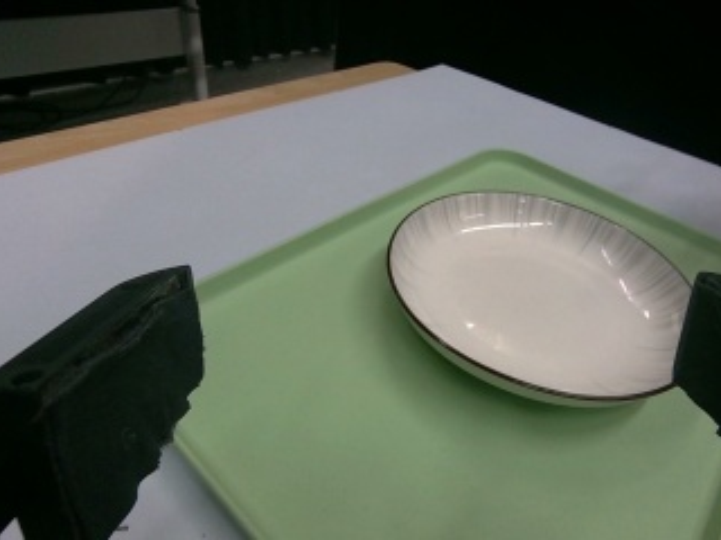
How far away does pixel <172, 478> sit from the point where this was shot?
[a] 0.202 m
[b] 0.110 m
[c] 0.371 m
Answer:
a
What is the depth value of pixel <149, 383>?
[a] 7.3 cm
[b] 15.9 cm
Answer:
a
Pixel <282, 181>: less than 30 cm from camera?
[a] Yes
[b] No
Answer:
b
